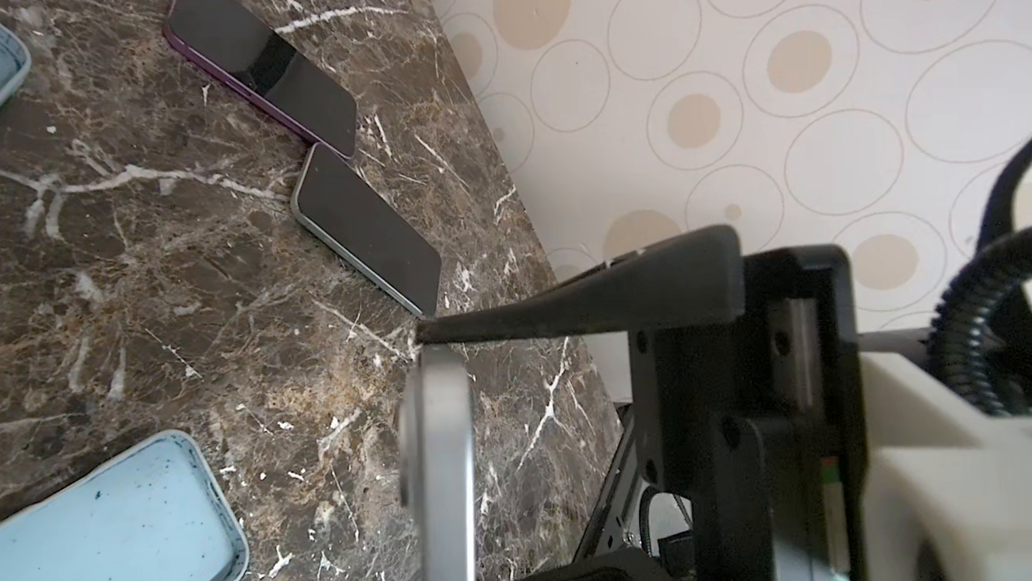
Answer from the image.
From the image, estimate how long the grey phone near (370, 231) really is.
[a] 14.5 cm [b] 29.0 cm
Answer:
[a]
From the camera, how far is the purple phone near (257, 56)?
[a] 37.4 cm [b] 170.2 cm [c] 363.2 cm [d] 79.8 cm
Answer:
[a]
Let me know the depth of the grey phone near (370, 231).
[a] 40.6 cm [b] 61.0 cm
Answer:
[a]
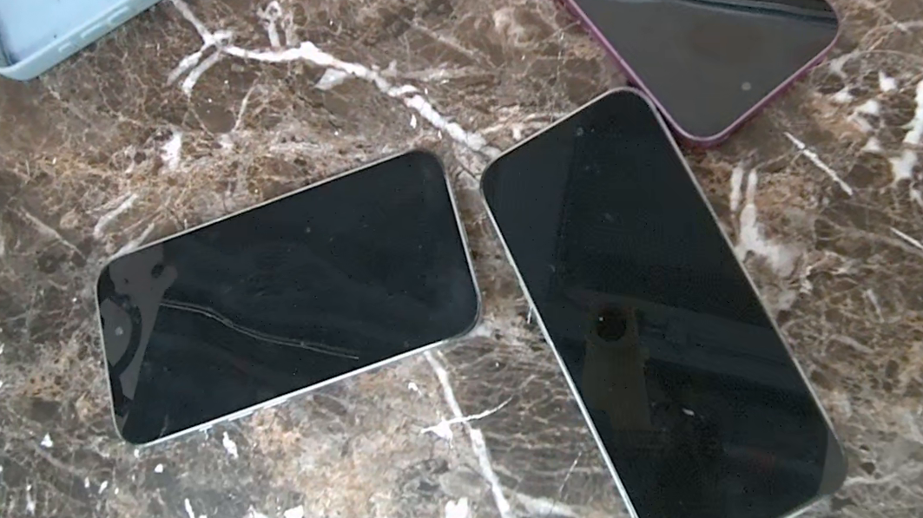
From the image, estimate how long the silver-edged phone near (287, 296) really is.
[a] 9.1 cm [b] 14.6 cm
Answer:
[b]
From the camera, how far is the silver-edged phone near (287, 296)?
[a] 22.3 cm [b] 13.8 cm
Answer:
[a]
